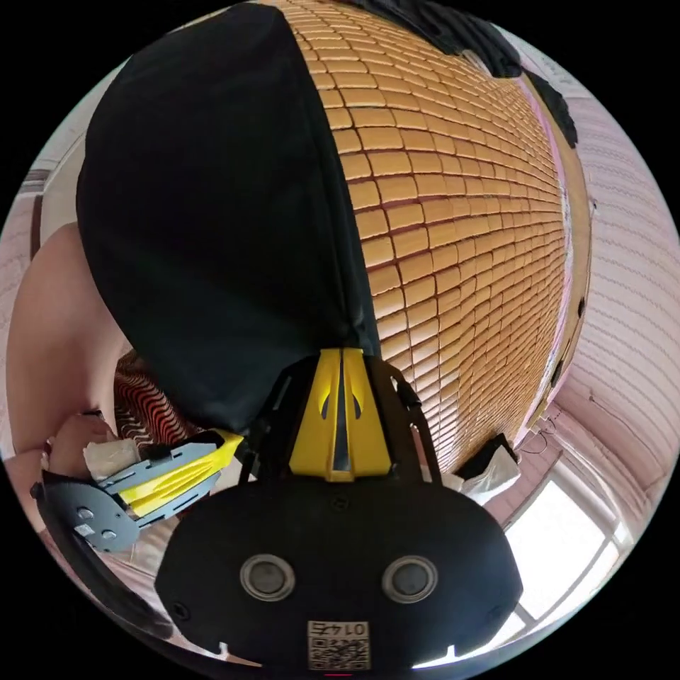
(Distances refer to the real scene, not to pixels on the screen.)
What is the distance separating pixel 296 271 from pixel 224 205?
2.49 inches

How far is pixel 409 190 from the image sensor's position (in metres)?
0.125

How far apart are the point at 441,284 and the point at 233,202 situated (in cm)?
18.1

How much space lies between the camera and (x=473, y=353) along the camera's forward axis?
241 mm

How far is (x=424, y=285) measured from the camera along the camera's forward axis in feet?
0.541

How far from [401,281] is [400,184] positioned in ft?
0.264

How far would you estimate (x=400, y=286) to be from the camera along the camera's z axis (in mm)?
157

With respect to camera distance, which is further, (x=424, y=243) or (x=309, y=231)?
(x=424, y=243)

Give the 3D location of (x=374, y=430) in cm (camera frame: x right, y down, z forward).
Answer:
(1.3, 3.1, 7.0)

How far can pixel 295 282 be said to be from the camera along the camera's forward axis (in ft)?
0.411

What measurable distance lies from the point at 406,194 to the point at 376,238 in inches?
1.90

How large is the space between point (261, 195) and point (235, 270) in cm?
4.9

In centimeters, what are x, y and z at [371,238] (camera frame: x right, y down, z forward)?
(2.3, -7.9, 13.3)

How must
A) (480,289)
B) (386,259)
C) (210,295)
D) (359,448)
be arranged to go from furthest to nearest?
(480,289), (386,259), (210,295), (359,448)

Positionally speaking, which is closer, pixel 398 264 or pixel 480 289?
pixel 398 264

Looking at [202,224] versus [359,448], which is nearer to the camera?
[359,448]

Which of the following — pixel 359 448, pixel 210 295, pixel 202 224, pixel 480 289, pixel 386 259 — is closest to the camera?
pixel 359 448

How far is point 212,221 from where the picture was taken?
9.1cm

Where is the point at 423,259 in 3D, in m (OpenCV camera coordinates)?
(0.072, -0.075, 0.154)

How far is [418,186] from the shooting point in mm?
126

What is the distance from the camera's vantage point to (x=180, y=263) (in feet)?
0.310

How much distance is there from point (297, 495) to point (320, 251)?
12.6 cm

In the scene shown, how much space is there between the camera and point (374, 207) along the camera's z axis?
4.86 inches
